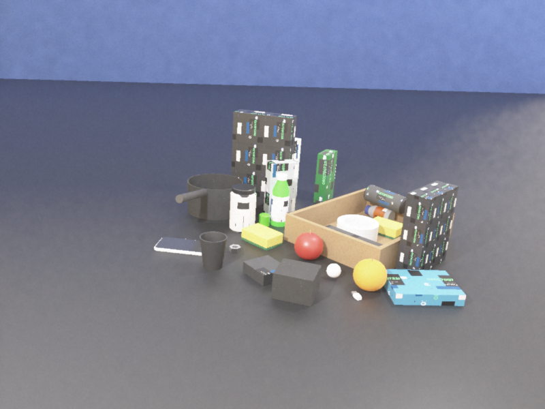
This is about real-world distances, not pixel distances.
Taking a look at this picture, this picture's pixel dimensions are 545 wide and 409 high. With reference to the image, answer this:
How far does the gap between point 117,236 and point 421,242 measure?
2.567ft

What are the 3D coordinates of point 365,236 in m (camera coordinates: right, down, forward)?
(0.252, 0.086, 1.416)

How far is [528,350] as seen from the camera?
1004 mm

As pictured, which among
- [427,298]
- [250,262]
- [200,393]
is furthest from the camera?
[250,262]

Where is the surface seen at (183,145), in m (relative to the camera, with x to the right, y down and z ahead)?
(-0.412, -0.273, 2.420)

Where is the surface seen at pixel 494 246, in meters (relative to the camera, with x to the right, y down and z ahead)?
(0.635, 0.120, 1.490)

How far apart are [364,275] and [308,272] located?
13.1 centimetres

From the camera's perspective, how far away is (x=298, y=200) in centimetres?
176.6

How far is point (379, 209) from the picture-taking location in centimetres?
160.5

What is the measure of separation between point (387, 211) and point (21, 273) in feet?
3.33

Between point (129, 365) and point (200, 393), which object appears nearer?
point (200, 393)

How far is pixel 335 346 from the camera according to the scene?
3.200ft

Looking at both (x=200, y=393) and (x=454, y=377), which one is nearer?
(x=200, y=393)

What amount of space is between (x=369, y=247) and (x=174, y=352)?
544 millimetres

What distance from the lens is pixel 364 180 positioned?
205.4 centimetres

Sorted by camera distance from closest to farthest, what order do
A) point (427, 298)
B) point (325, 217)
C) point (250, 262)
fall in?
point (427, 298)
point (250, 262)
point (325, 217)

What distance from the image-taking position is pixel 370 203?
1.69 metres

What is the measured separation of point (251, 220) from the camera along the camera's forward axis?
146.3 cm

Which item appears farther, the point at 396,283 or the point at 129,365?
the point at 396,283

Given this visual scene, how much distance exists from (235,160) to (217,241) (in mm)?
469

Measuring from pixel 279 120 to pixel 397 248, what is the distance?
1.814ft

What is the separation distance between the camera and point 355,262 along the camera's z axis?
1.29 m

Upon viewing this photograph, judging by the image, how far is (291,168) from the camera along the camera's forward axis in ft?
5.14
